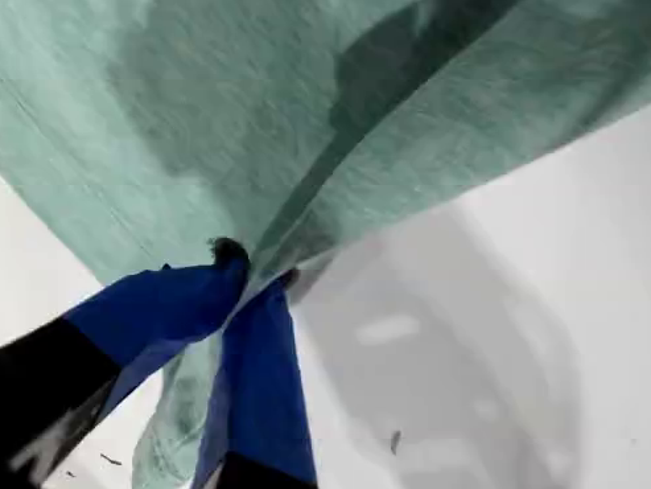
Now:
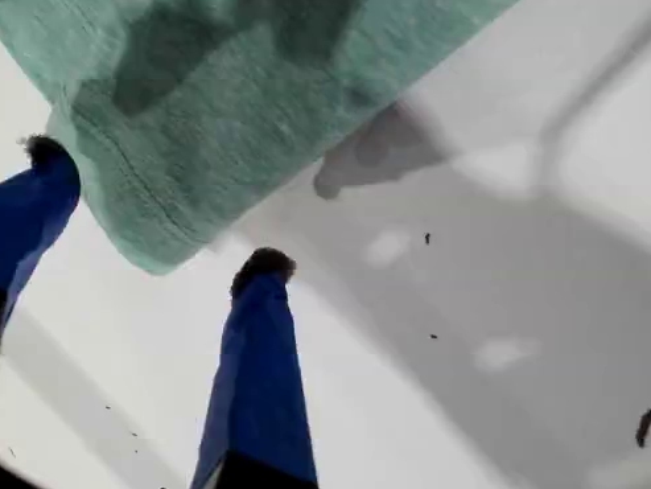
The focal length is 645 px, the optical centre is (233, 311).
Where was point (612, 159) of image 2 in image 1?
[373, 264]
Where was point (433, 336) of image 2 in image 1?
hidden
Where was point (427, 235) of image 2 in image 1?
hidden
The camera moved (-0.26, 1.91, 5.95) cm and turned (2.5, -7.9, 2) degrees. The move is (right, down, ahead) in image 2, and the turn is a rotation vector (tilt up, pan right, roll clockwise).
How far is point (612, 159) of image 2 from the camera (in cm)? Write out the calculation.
Same point in image 1: (373, 264)
Lens distortion: small
With the camera's turn undone = (373, 264) rotated by (-2.5, 7.9, -2) degrees = (468, 284)
Parallax in x = 468 - 612 = -144 px
Pixels from centre = 468 - 233 = 235 px
Depth = (focal length · move right - pixels from centre · move ahead) / parallax = (645 · (-0.26) - 235 · 5.95) / (-144) = (-167.7 - 1398.25) / (-144) = -1565.95 / (-144) = 10.9 cm
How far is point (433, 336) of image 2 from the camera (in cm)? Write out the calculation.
Same point in image 1: hidden, so can't triangulate
Depth by eye ≈ 15.1 cm
